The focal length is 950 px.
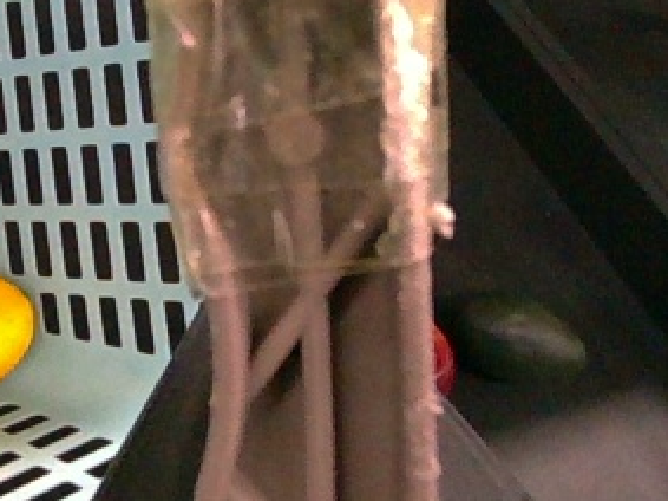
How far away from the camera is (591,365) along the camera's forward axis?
0.776 metres

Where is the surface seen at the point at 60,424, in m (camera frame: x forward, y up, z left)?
(0.319, -0.059, 0.093)

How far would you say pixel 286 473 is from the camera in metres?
0.068

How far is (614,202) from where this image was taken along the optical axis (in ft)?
2.929

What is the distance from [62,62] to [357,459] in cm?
26.5

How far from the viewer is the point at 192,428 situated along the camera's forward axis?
80 millimetres

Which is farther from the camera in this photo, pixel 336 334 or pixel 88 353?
pixel 88 353

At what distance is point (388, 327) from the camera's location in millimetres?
68

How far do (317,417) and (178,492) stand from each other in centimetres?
1.5

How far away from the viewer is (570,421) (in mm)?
728

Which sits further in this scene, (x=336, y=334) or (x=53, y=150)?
(x=53, y=150)

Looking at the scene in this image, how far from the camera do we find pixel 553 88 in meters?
0.934

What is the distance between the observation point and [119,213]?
0.307 meters

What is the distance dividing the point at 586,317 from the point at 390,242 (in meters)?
0.768

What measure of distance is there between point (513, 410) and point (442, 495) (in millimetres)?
645

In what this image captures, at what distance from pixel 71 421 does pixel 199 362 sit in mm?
253

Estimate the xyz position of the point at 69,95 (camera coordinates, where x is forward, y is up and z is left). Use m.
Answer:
(0.303, 0.051, 0.088)

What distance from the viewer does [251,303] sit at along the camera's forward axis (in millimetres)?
69

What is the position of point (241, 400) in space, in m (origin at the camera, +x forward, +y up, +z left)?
(0.068, -0.010, 0.007)

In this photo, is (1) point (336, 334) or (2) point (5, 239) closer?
(1) point (336, 334)

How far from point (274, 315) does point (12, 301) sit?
0.905 feet
